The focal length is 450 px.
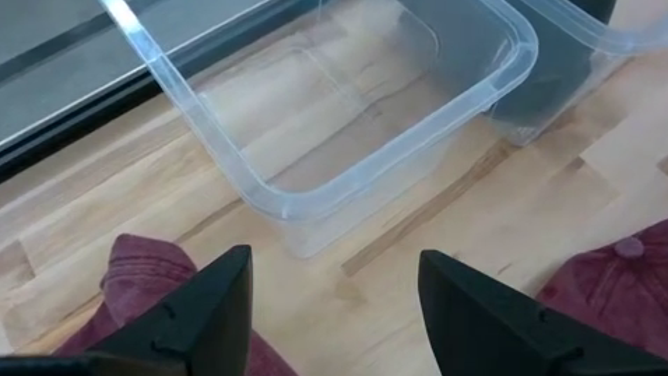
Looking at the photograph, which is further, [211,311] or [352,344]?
[352,344]

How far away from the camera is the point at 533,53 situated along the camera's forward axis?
0.839ft

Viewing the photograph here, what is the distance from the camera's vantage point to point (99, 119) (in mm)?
398

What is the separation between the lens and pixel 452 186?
386 millimetres

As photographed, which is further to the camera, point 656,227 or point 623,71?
point 623,71

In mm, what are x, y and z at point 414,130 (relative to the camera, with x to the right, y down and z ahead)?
(40, -29, 235)

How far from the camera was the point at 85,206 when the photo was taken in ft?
1.207

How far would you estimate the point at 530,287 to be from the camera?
353 mm

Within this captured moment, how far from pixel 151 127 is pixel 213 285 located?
14.21 inches

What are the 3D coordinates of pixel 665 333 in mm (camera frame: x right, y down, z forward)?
(215, 95, 309)

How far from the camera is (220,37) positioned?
0.430 meters

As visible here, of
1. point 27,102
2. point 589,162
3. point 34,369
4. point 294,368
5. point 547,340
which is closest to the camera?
point 34,369

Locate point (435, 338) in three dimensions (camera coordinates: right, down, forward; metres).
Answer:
(0.021, 0.032, 0.098)

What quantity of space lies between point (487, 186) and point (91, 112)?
1.152ft

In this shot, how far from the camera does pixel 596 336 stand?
6.9 centimetres

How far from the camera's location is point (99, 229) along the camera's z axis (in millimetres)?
360

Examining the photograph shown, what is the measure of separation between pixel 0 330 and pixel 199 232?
16.5 cm

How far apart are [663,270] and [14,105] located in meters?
1.757

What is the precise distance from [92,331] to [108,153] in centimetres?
15.8

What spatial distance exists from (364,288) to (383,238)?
0.044m

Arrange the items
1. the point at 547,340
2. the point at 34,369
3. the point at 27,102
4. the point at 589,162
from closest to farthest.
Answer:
1. the point at 34,369
2. the point at 547,340
3. the point at 589,162
4. the point at 27,102

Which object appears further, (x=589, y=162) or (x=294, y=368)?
(x=589, y=162)

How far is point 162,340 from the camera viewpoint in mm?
60
